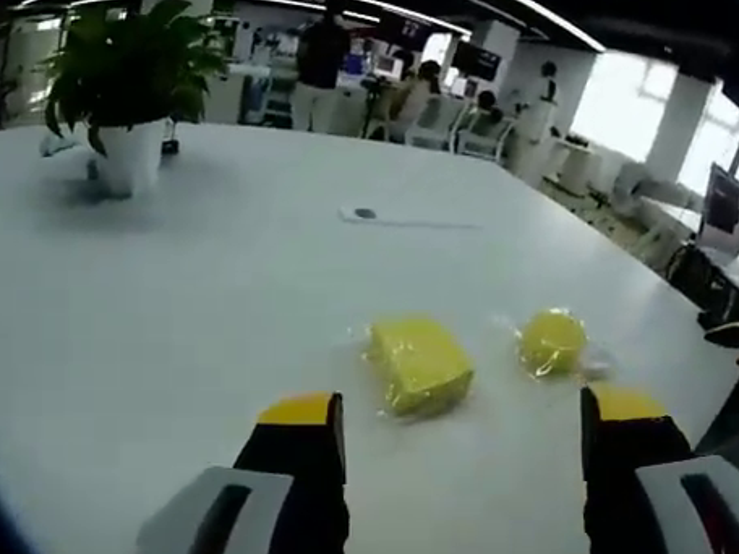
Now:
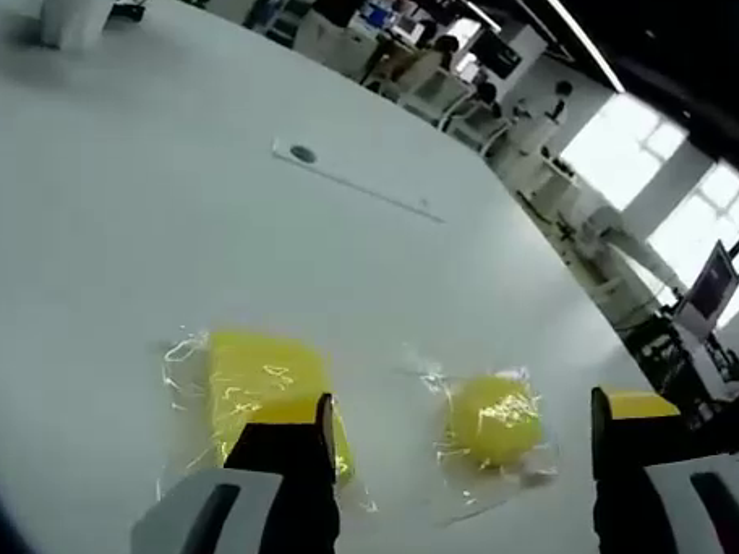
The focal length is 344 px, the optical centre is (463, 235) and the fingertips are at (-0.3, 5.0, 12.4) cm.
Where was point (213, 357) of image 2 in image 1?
[379, 335]
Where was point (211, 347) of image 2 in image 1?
[375, 331]
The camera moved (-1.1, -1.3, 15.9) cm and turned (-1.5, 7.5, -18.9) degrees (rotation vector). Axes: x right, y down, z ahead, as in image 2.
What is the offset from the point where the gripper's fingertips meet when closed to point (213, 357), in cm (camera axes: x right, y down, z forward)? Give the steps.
In image 1: (379, 335)
Lens distortion: too large to triangulate
Depth by eye ≈ 13.1 cm
Right of the camera ≈ -12.6 cm
Down from the camera ≈ 6.1 cm
From the fingertips = (right, down, depth) - fingertips = (-12.6, 6.1, 13.1) - (-0.3, 5.0, 12.4) = (-12.3, 1.1, 0.7) cm
Between the fingers? no
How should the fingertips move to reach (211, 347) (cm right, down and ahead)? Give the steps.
In image 1: (375, 331)
Lens distortion: too large to triangulate
Depth by eye ≈ 13.5 cm
Right of the camera ≈ -13.0 cm
Down from the camera ≈ 5.7 cm
From the fingertips = (right, down, depth) - fingertips = (-13.0, 5.7, 13.5) - (-0.3, 5.0, 12.4) = (-12.7, 0.7, 1.1) cm
Between the fingers? no
